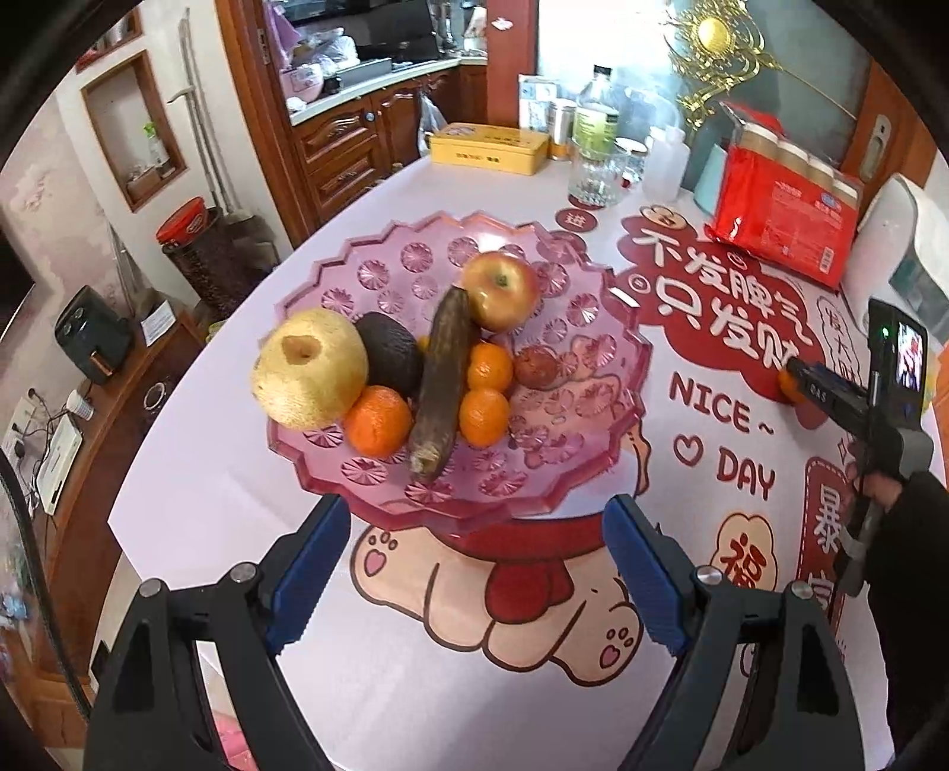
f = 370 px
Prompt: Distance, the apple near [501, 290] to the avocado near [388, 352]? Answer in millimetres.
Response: 94 millimetres

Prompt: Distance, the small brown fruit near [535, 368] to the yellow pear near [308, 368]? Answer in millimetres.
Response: 155 millimetres

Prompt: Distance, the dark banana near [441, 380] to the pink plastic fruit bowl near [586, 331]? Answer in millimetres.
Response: 119 millimetres

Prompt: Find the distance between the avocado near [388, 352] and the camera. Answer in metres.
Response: 0.239 metres

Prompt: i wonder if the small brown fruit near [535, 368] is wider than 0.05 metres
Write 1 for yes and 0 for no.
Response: 0

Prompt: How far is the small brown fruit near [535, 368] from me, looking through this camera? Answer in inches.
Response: 10.3 inches

